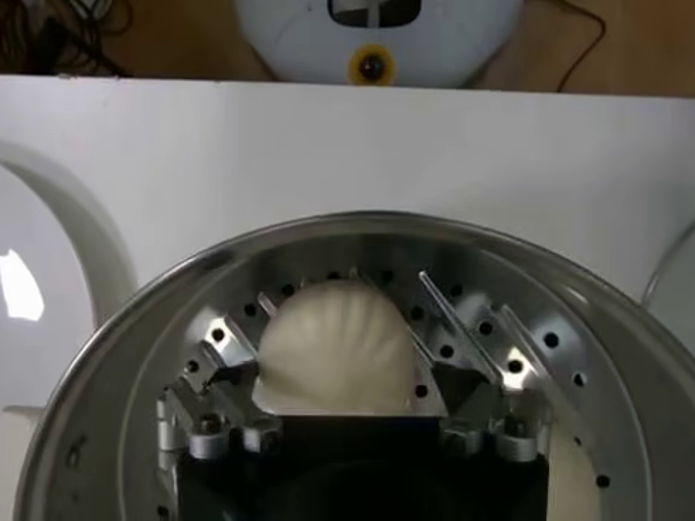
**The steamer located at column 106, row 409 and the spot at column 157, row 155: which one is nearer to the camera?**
the steamer located at column 106, row 409

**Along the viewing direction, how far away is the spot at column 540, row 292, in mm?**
~232 millimetres

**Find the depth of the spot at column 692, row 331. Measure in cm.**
~37.8 centimetres

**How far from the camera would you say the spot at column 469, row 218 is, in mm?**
~383 millimetres

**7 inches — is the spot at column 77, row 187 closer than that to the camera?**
no

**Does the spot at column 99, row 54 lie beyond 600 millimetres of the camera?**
yes

